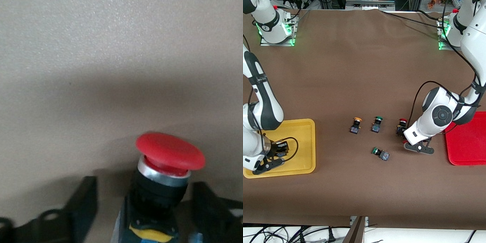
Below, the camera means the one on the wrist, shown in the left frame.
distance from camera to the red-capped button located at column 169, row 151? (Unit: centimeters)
approx. 14.8 cm
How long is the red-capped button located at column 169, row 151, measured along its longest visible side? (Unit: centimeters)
approx. 4.1 cm
